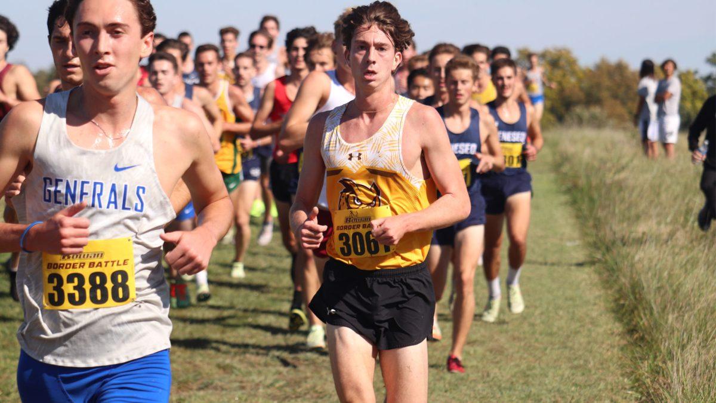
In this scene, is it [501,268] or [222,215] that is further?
[501,268]

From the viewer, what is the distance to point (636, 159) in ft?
115

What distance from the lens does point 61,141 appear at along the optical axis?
5879mm

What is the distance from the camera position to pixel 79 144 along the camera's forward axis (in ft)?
19.4

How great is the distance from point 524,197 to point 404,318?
867 cm

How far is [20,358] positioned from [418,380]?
2127 millimetres

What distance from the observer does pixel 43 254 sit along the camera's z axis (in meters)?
5.92

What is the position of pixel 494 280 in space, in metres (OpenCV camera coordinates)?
(1.22, 0.71, 17.06)

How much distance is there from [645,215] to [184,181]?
54.7 ft

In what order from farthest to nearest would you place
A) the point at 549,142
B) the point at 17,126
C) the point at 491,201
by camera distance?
the point at 549,142, the point at 491,201, the point at 17,126

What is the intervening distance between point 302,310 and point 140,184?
956 cm

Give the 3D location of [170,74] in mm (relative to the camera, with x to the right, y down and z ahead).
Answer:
(-1575, -1065, 16031)

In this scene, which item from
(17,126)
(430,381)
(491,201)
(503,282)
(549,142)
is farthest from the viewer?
(549,142)

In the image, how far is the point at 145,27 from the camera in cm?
617

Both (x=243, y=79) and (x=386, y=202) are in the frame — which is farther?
(x=243, y=79)

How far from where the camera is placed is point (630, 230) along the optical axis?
21594 millimetres

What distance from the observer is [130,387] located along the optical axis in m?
5.94

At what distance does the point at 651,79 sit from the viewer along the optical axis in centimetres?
3941

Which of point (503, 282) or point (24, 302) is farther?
point (503, 282)

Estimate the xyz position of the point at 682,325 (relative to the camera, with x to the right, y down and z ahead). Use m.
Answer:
(2.13, 0.81, 12.49)

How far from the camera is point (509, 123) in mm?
16766

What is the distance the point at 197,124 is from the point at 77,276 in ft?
2.64

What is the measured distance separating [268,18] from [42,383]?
960 inches
